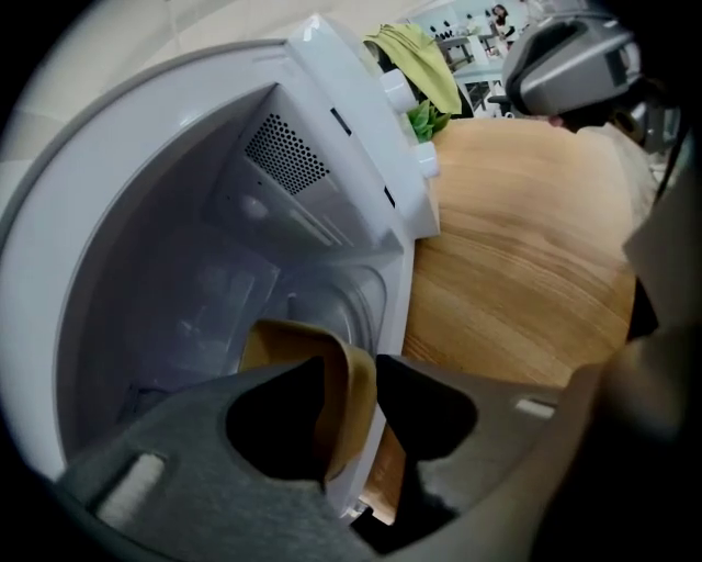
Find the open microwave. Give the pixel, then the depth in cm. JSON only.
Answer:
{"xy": [329, 127], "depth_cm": 8.7}

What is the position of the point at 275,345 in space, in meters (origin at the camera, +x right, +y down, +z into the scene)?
(-0.081, 0.076, 0.164)

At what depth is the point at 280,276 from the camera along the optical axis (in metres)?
0.318

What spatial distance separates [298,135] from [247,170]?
66 millimetres

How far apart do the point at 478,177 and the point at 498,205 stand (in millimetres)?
75

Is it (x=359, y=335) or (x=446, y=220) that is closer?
(x=359, y=335)

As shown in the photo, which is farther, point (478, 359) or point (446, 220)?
point (446, 220)

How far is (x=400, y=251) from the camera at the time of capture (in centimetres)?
17.6

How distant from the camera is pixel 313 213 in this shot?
0.155 meters

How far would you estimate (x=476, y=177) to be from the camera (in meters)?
0.210

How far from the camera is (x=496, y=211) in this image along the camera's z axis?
17.2 centimetres

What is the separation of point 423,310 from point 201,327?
0.341 m

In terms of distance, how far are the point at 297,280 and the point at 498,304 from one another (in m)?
0.278

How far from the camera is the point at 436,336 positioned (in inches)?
6.42

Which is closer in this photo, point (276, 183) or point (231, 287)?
point (276, 183)

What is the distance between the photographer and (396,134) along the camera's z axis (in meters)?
0.105

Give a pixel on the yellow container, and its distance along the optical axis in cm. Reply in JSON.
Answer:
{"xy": [281, 338], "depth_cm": 16.1}

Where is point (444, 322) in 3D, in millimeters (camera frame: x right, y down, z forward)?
(104, 51, 164)

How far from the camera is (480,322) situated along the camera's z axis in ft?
0.463
